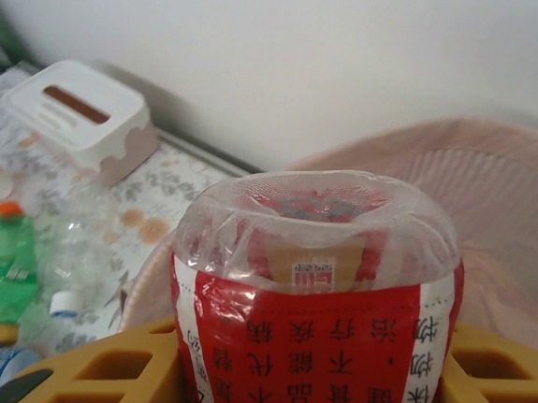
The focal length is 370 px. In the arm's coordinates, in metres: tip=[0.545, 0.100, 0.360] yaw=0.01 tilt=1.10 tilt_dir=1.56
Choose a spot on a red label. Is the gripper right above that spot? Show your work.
Red label: pixel (318, 345)
Going straight down, the gripper lands at: (302, 328)
Gap right in the picture ≈ 0.002 m
Gap up in the picture ≈ -0.013 m
Picture right, in the arm's axes = (cos(yaw), sin(yaw)) = (cos(0.01), sin(0.01)) = (1.000, 0.010)
Picture up, in the arm's axes = (-sin(yaw), cos(yaw)) = (-0.010, 1.000)
Move = gap right × picture right + gap up × picture up = 0.002 × (1.000, 0.010) + (-0.013) × (-0.010, 1.000) = (0.002, -0.013) m
Target = tip + move = (0.545, 0.100) + (0.002, -0.013) = (0.547, 0.087) m
Length of the move = √(0.002² + (-0.013)²) = 0.013 m
Lined up (within 0.02 m)? 0.013 < 0.02, so yes
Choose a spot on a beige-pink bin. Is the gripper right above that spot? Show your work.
Beige-pink bin: pixel (533, 205)
Going straight down, the gripper lands at: (302, 328)
Gap right in the picture ≈ 0.136 m
Gap up in the picture ≈ 0.091 m
Picture right, in the arm's axes = (cos(yaw), sin(yaw)) = (cos(0.01), sin(0.01)) = (1.000, 0.010)
Picture up, in the arm's axes = (-sin(yaw), cos(yaw)) = (-0.010, 1.000)
Move = gap right × picture right + gap up × picture up = 0.136 × (1.000, 0.010) + 0.091 × (-0.010, 1.000) = (0.135, 0.092) m
Target = tip + move = (0.545, 0.100) + (0.135, 0.092) = (0.680, 0.192) m
Length of the move = √(0.135² + 0.092²) = 0.163 m
Lined up (within 0.02 m)? 0.163 ≥ 0.02, so no
